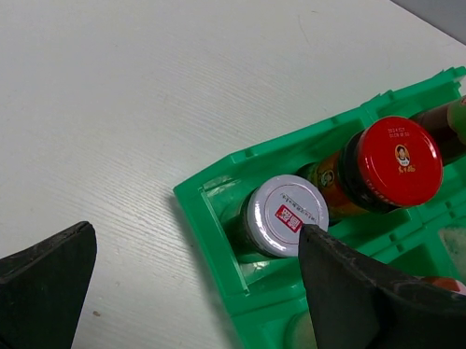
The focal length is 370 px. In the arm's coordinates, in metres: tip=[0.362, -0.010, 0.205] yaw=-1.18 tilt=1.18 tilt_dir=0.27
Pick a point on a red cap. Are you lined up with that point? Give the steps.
Red cap: pixel (397, 151)
Where the gripper would land if lowered straight down: (144, 266)
Offset right in the image ≈ 0.157 m
Offset up in the image ≈ 0.072 m
Image right, in the arm's axes = (cos(yaw), sin(yaw)) = (cos(-1.18), sin(-1.18)) = (0.381, -0.925)
Image up, in the arm's axes = (-sin(yaw), cos(yaw)) = (0.925, 0.381)
Move = offset right × image right + offset up × image up = 0.157 × (0.381, -0.925) + 0.072 × (0.925, 0.381) = (0.126, -0.118) m
New position = tip + move = (0.362, -0.010) + (0.126, -0.118) = (0.488, -0.128) m
Distance to move = √(0.126² + (-0.118)²) = 0.173 m
Lined up (within 0.02 m)? 0.173 ≥ 0.02, so no
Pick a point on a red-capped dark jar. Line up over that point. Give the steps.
Red-capped dark jar: pixel (387, 170)
Where the gripper would land if lowered straight down: (144, 266)
Offset right in the image ≈ 0.147 m
Offset up in the image ≈ 0.058 m
Image right, in the arm's axes = (cos(yaw), sin(yaw)) = (cos(-1.18), sin(-1.18)) = (0.381, -0.925)
Image up, in the arm's axes = (-sin(yaw), cos(yaw)) = (0.925, 0.381)
Move = offset right × image right + offset up × image up = 0.147 × (0.381, -0.925) + 0.058 × (0.925, 0.381) = (0.110, -0.114) m
New position = tip + move = (0.362, -0.010) + (0.110, -0.114) = (0.472, -0.124) m
Distance to move = √(0.110² + (-0.114)²) = 0.158 m
Lined up before the move (within 0.02 m)? 0.158 ≥ 0.02, so no
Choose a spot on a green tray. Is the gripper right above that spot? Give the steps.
Green tray: pixel (262, 293)
Where the gripper would land if lowered straight down: (144, 266)
Offset right in the image ≈ 0.087 m
Offset up in the image ≈ -0.023 m
Image right, in the arm's axes = (cos(yaw), sin(yaw)) = (cos(-1.18), sin(-1.18)) = (0.381, -0.925)
Image up, in the arm's axes = (-sin(yaw), cos(yaw)) = (0.925, 0.381)
Move = offset right × image right + offset up × image up = 0.087 × (0.381, -0.925) + (-0.023) × (0.925, 0.381) = (0.012, -0.089) m
New position = tip + move = (0.362, -0.010) + (0.012, -0.089) = (0.374, -0.099) m
Distance to move = √(0.012² + (-0.089)²) = 0.090 m
Lined up (within 0.02 m)? 0.090 ≥ 0.02, so no
